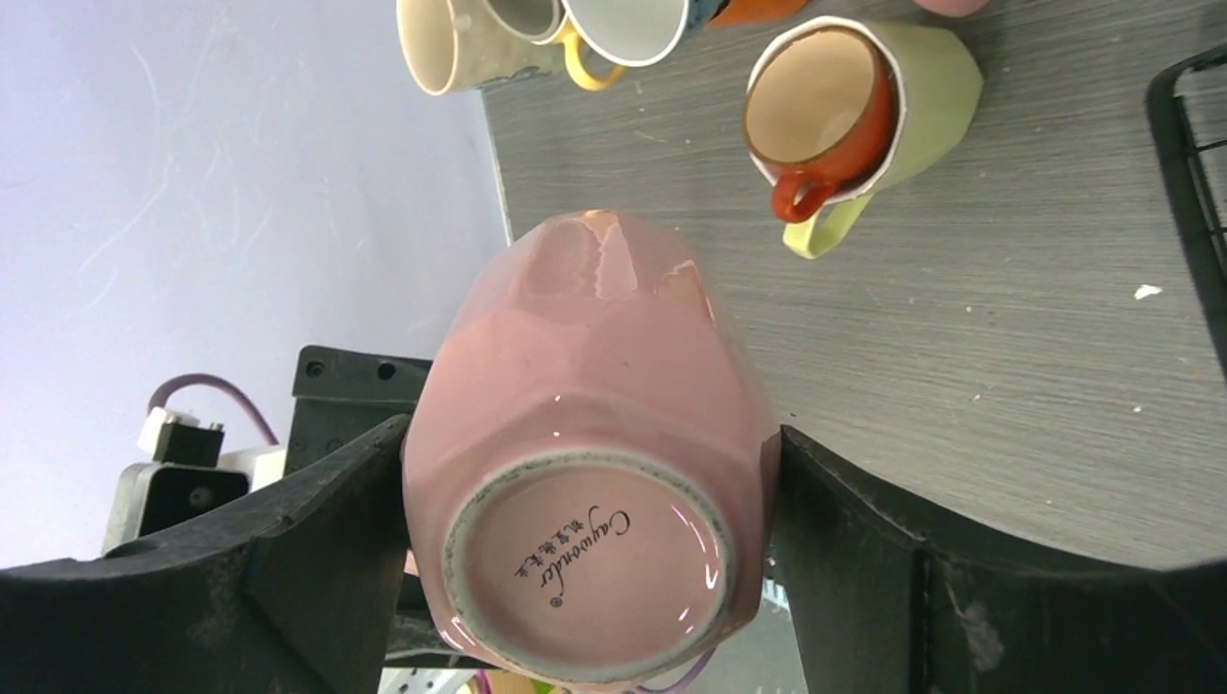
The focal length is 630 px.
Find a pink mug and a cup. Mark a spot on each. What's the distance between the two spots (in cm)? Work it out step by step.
Pink mug: pixel (589, 456), depth ≈ 9.5 cm
Cup: pixel (935, 73), depth ≈ 27.5 cm
Gap in the image plane ≈ 20.4 cm
Depth gap = 27.5 - 9.5 = 18.0 cm
Total distance = √(gap in the image plane² + depth gap²) = √(20.4² + 18.0²) = 27.2 cm
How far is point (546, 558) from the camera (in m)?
0.102
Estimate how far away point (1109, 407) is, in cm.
33.2
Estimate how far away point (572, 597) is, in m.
0.103
